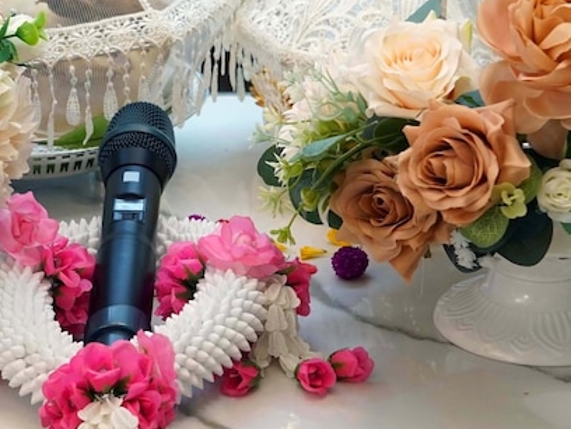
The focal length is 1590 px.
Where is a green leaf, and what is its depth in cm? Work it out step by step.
Position in the image: (81, 135)
Endpoints: (55, 145), (108, 124)
Span in pixels = √((108 - 55)² + (145 - 124)²) = 57 px
Physical span ≈ 5.0 cm
Distance from the camera = focal length · physical span / span in pixels = 1590 · 5.0 / 57 = 139.5 cm
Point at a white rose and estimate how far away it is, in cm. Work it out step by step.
Position in the image: (416, 66)
Endpoints: (358, 86), (468, 49)
Span in pixels = √((468 - 358)² + (86 - 49)²) = 116 px
Physical span ≈ 7.6 cm
Distance from the camera = focal length · physical span / span in pixels = 1590 · 7.6 / 116 = 104.2 cm
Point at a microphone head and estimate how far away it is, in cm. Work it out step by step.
Position in the image: (139, 140)
Endpoints: (100, 145), (174, 138)
Span in pixels = √((174 - 100)² + (145 - 138)²) = 74 px
Physical span ≈ 5.7 cm
Distance from the camera = focal length · physical span / span in pixels = 1590 · 5.7 / 74 = 122.5 cm
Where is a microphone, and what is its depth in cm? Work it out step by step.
Position in the image: (129, 222)
Endpoints: (112, 342), (146, 104)
Span in pixels = √((146 - 112)² + (342 - 104)²) = 240 px
Physical span ≈ 17.7 cm
Distance from the camera = focal length · physical span / span in pixels = 1590 · 17.7 / 240 = 117.3 cm
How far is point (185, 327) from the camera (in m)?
1.10
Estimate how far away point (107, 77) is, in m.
1.33
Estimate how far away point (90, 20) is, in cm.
133.4
